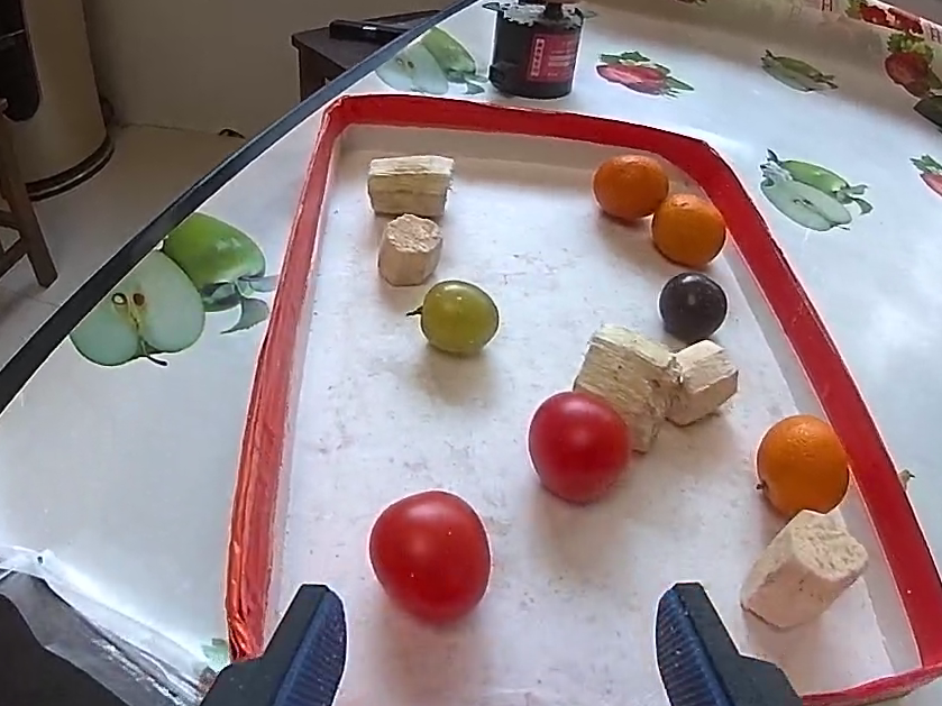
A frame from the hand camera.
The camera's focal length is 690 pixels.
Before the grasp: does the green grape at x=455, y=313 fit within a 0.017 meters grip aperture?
No.
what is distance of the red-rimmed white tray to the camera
Approx. 0.23 meters.
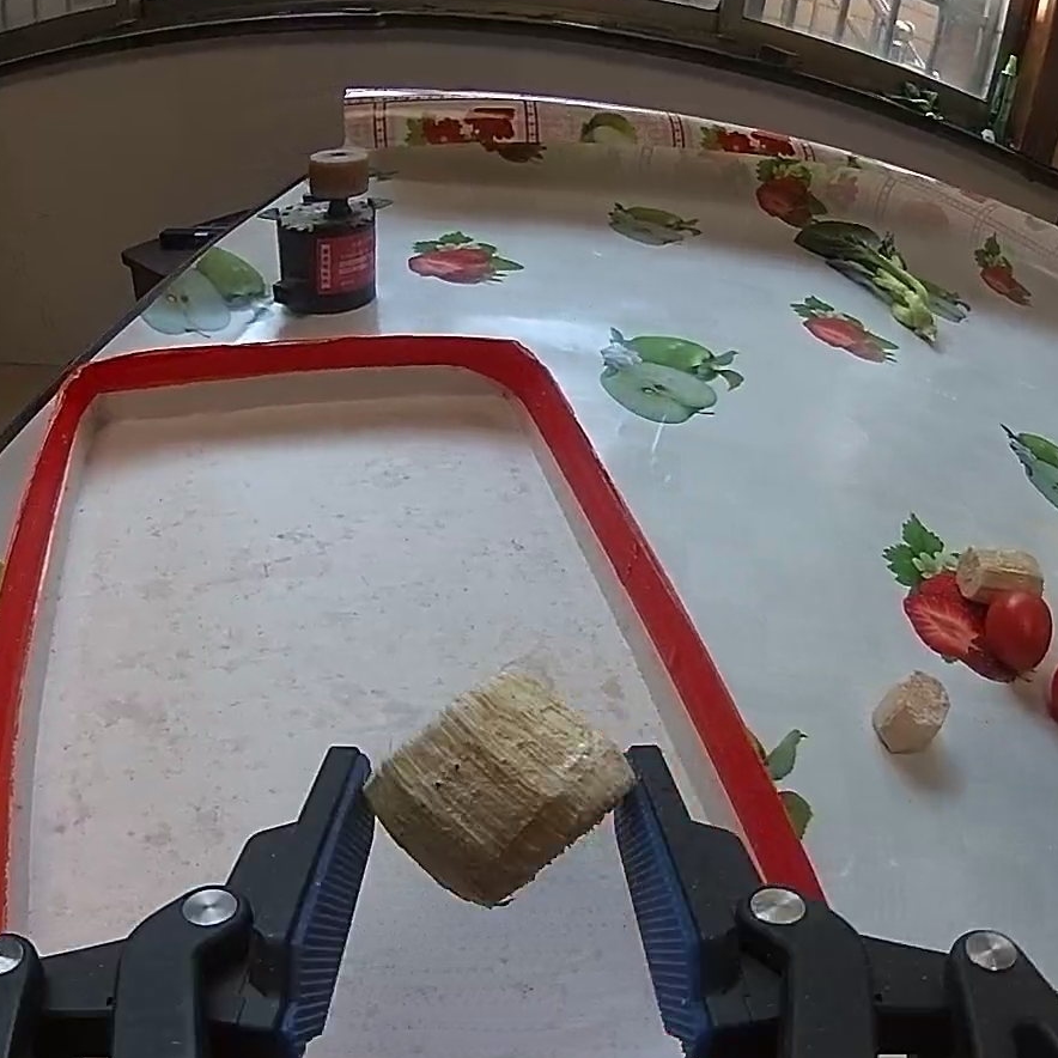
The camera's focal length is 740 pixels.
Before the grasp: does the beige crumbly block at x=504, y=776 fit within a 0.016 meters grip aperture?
No.
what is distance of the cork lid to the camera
Approx. 0.35 meters.
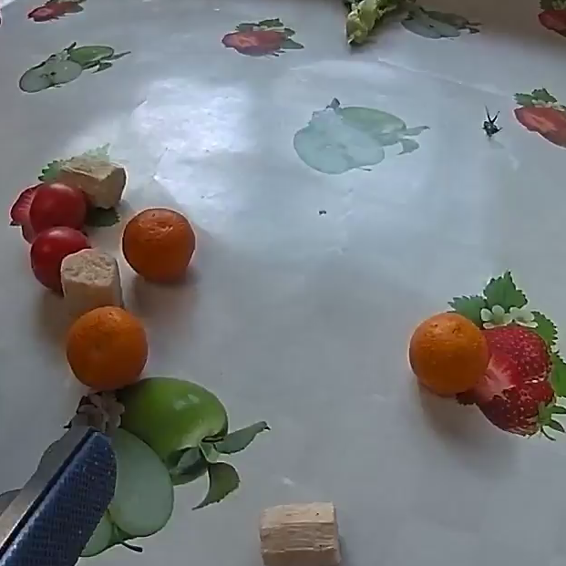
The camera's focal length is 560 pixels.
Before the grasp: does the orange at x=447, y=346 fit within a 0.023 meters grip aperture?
No.
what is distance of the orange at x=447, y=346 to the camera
Approx. 0.23 meters.
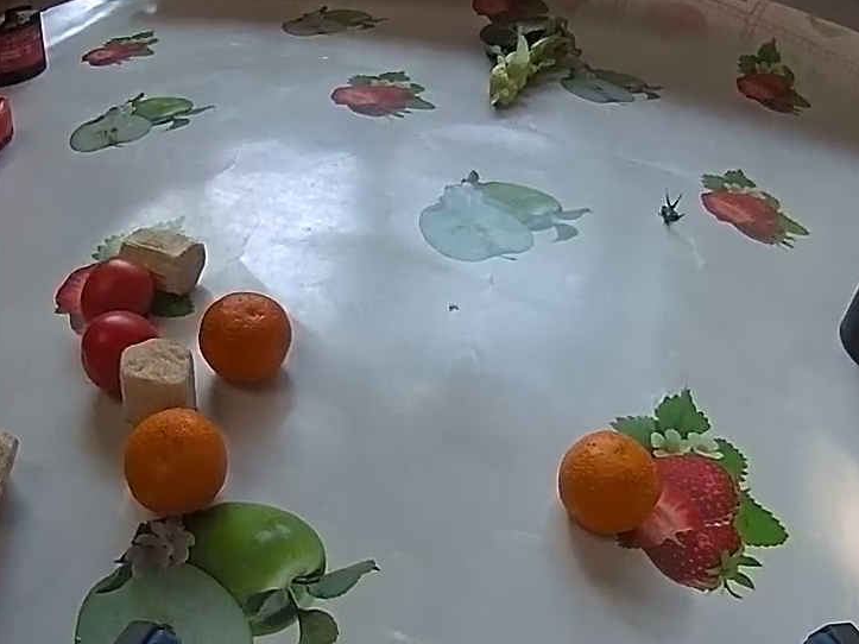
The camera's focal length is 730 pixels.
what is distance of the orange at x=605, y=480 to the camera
Approx. 0.24 meters.
